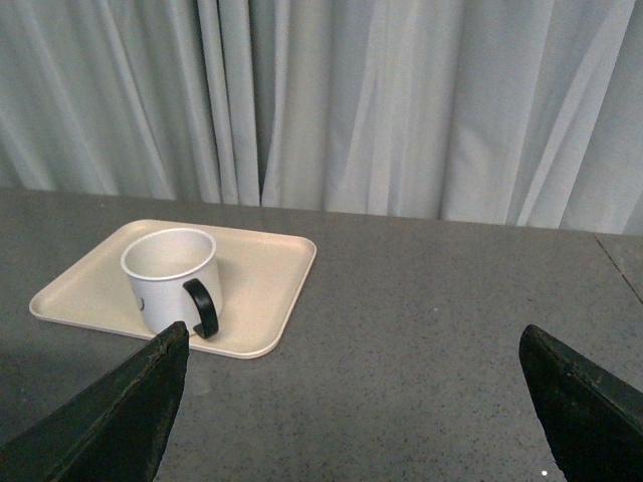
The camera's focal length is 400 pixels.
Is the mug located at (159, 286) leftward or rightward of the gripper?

left

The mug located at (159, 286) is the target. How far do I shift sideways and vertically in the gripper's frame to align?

left: 16.8 cm; down: 16.0 cm

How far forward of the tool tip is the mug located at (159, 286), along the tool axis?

24.2 cm

